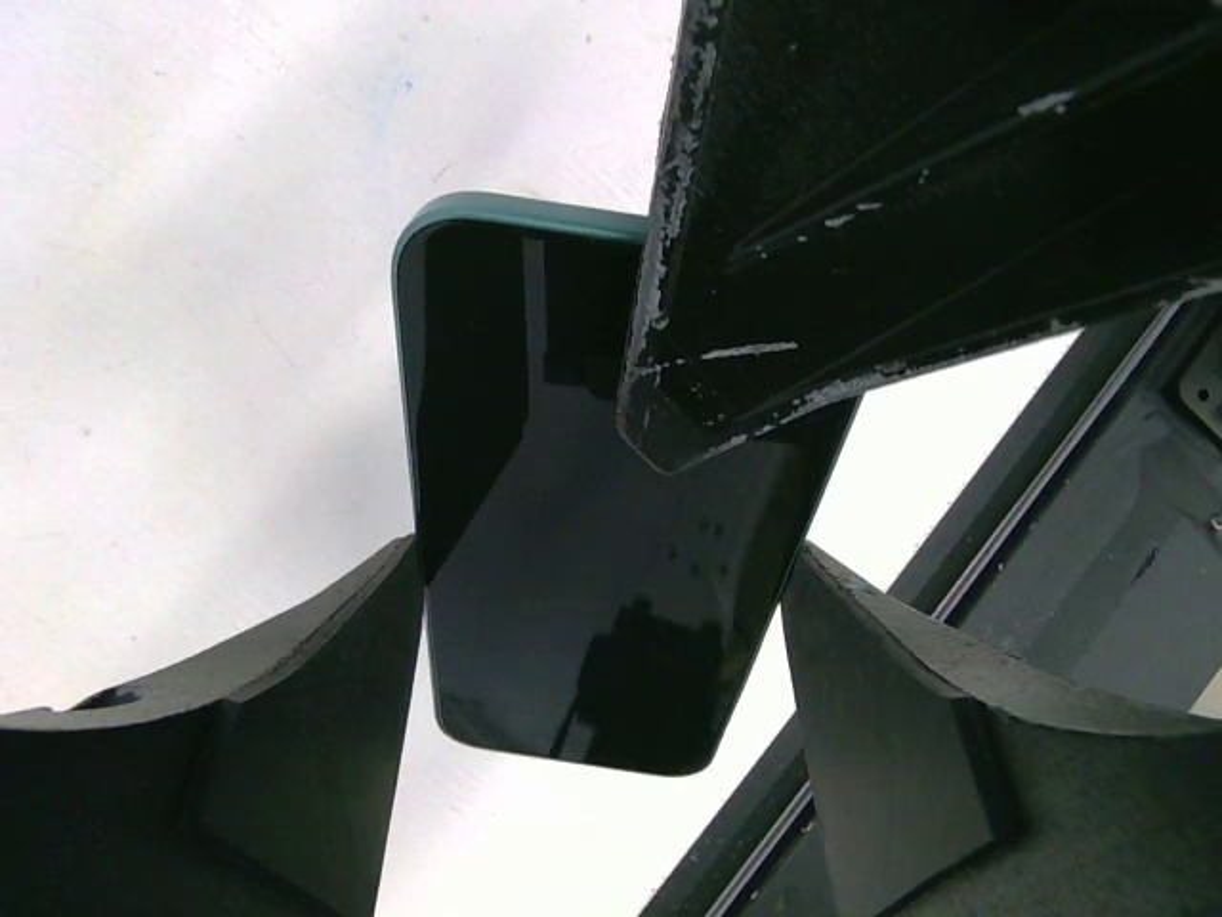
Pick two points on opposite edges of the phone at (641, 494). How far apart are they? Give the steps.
Real size ~ 7.0 cm
Opposite edges: (411, 460), (808, 519)
Apparent size = sqrt((808 - 411)**2 + (519 - 460)**2) = 401 px
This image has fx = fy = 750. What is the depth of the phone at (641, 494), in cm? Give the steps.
Distance from the camera = focal length * real size / apparent size = 750 * 7.0 / 401 = 13.1 cm
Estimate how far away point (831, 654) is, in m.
0.12
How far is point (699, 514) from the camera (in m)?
0.13
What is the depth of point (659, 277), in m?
0.09
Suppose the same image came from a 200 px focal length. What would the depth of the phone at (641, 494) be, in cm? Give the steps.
Distance from the camera = focal length * real size / apparent size = 200 * 7.0 / 401 = 3.5 cm
